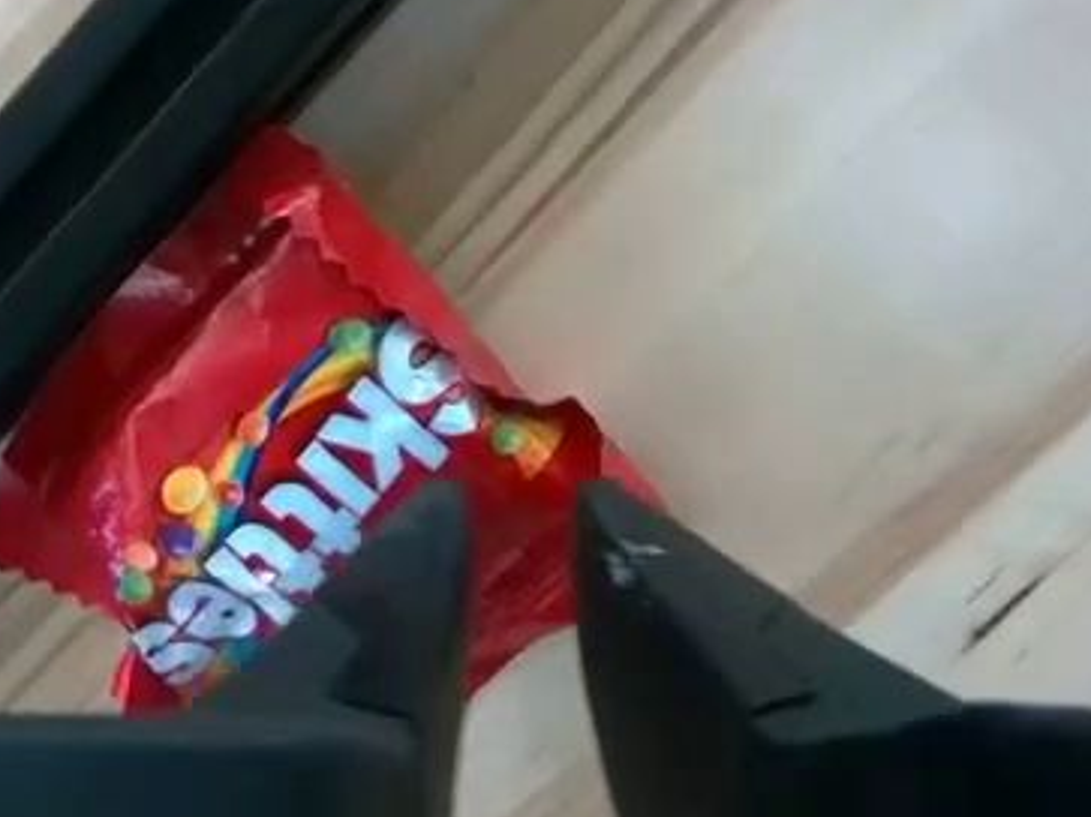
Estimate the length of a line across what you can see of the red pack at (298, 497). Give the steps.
Real size ≈ 6.1 cm
Edge pixels: (119, 683), (464, 326)
Apparent size = √((464 - 119)² + (683 - 326)²) = 496 px
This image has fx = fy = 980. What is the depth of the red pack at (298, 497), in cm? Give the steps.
Distance from the camera = focal length × real size / apparent size = 980 × 6.1 / 496 = 12.1 cm
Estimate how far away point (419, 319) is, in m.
0.110
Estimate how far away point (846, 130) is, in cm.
11.5
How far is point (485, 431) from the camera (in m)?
0.110
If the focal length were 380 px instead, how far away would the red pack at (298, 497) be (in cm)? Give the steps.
Distance from the camera = focal length × real size / apparent size = 380 × 6.1 / 496 = 4.7 cm
